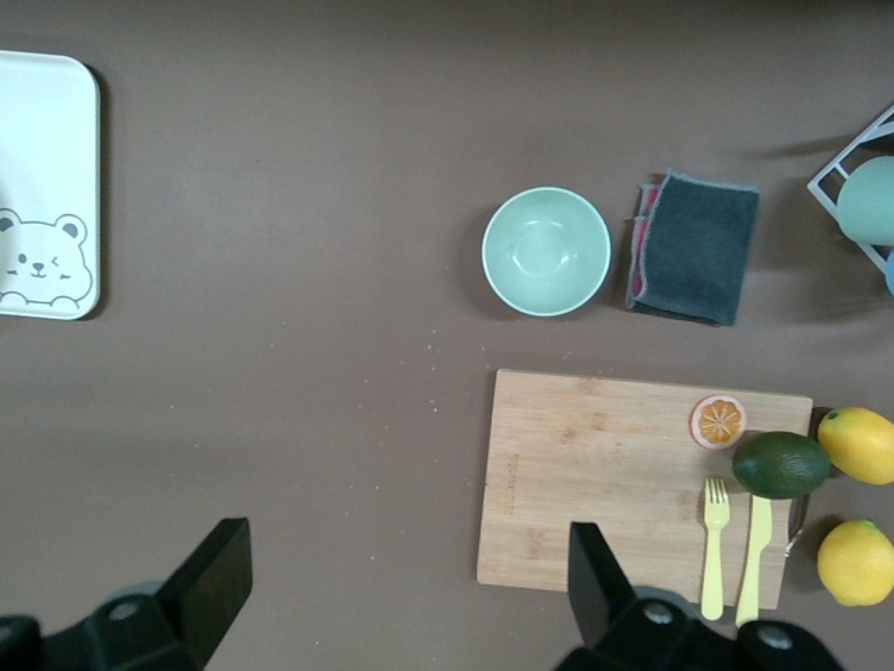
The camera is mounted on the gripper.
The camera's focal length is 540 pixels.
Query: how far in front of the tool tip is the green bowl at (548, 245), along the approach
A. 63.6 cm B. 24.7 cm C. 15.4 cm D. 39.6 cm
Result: D. 39.6 cm
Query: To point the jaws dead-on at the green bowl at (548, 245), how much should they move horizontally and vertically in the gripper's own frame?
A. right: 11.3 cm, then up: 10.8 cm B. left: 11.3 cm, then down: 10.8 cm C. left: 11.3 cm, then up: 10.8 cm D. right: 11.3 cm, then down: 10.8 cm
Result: A. right: 11.3 cm, then up: 10.8 cm
